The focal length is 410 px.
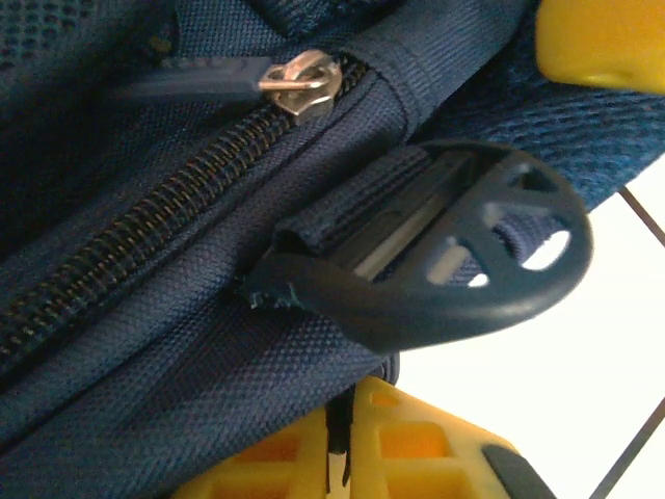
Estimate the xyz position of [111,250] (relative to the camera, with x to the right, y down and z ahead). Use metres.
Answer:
(-0.028, 0.000, 0.052)

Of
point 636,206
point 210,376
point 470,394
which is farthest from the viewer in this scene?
point 636,206

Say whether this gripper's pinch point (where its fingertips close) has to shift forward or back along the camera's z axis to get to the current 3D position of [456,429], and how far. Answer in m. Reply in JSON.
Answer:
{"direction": "back", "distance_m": 0.025}

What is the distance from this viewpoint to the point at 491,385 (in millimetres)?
106

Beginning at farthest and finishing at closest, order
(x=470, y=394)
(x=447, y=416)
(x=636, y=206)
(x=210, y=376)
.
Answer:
(x=636, y=206), (x=470, y=394), (x=447, y=416), (x=210, y=376)

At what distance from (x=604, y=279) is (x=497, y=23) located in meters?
0.081

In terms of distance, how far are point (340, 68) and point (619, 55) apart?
0.139 ft

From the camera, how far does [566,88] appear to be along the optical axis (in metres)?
0.071

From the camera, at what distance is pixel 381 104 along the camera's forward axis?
0.065 m

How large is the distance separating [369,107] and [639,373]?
111mm

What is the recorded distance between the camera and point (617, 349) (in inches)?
4.54

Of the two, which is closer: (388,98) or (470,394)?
(388,98)

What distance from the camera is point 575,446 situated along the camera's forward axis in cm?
10.8

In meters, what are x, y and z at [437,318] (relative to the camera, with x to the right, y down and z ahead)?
(0.011, 0.007, 0.041)

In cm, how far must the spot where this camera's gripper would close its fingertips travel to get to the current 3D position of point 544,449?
5.8

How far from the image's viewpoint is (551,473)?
0.346 ft

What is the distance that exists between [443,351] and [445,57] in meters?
0.069

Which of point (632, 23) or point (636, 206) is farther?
point (636, 206)

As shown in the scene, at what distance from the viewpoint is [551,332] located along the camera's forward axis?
4.41 inches

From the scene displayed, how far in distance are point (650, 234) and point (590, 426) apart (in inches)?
2.40

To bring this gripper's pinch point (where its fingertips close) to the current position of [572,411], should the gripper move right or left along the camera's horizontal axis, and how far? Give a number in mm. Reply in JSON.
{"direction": "right", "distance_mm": 63}

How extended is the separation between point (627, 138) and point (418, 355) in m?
0.064

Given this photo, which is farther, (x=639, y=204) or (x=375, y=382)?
(x=639, y=204)

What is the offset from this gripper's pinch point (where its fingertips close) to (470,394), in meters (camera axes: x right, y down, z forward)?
(0.034, 0.002, 0.011)

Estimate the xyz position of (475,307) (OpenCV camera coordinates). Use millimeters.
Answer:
(14, 5, 41)

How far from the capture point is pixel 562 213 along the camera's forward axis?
0.161ft

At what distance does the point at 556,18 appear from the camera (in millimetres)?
71
